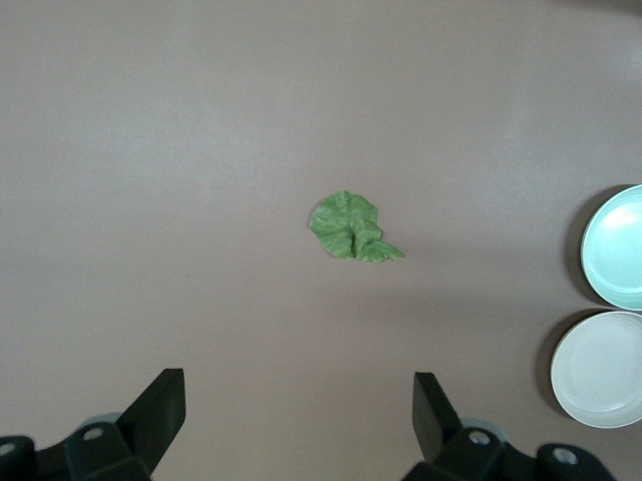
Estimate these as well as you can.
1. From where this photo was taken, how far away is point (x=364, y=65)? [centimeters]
57.8
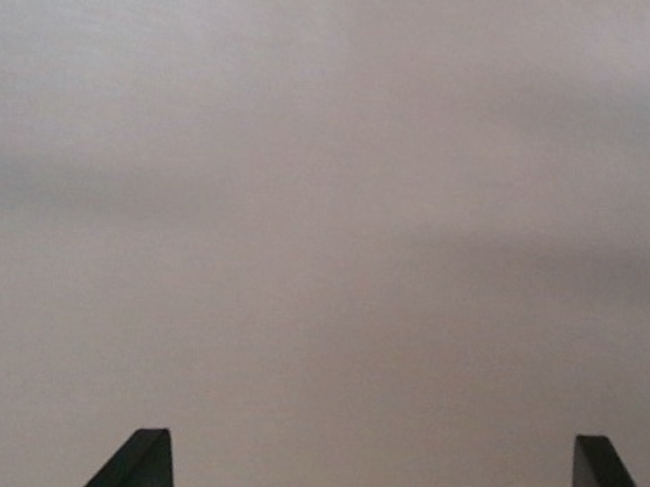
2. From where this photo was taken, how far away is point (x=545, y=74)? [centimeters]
38.0
